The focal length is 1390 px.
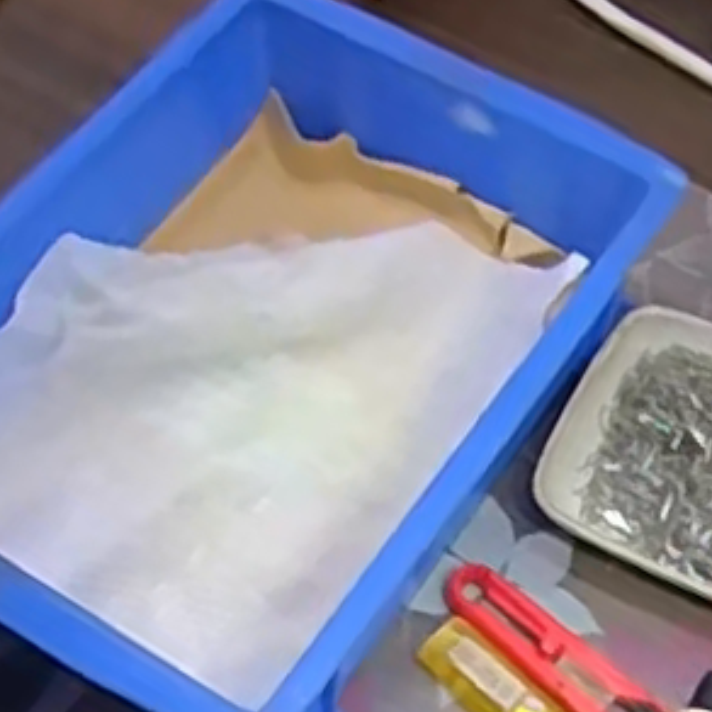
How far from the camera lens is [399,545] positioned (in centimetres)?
38.1

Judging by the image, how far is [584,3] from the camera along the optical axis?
59.9 cm

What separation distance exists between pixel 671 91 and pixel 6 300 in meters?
0.282

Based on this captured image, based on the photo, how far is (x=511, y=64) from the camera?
582mm

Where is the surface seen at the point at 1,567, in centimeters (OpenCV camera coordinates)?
(-9.5, 5.7, 37.0)

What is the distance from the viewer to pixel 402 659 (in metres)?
0.432

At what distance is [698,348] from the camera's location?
0.482m

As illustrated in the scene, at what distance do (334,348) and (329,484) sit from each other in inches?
1.99

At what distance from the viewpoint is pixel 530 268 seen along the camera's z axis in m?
0.495

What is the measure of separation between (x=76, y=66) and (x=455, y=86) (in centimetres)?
21.6

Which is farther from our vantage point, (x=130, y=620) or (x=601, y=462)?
(x=601, y=462)

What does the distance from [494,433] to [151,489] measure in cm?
11.5

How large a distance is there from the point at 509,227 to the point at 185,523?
159mm

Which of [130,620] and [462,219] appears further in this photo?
[462,219]

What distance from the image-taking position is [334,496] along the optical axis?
45.7 cm

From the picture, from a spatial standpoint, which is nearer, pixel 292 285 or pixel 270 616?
pixel 270 616

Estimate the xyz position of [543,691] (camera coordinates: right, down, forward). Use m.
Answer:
(0.058, 0.104, 0.420)

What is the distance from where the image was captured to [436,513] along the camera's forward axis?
38.6cm

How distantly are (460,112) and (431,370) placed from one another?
8.9 cm

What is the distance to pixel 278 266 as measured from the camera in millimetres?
496

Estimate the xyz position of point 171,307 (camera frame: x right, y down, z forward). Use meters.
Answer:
(-0.062, -0.016, 0.476)
